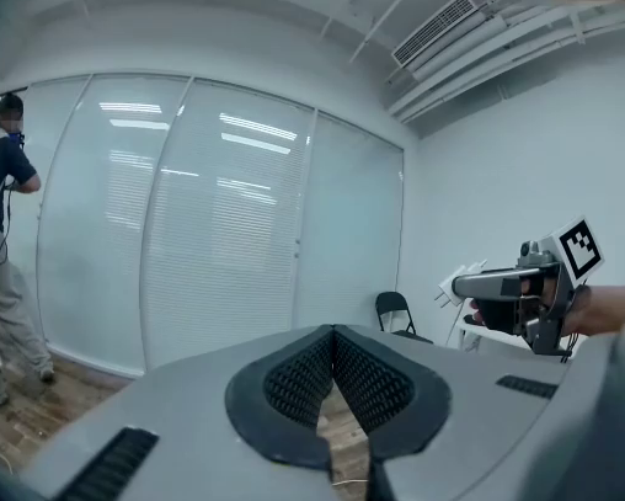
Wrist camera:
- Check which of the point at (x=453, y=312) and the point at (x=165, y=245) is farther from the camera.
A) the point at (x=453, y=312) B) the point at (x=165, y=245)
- A
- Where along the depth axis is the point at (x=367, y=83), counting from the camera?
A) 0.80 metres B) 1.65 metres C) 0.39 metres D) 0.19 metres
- B
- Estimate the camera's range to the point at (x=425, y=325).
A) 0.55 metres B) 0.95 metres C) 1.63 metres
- C
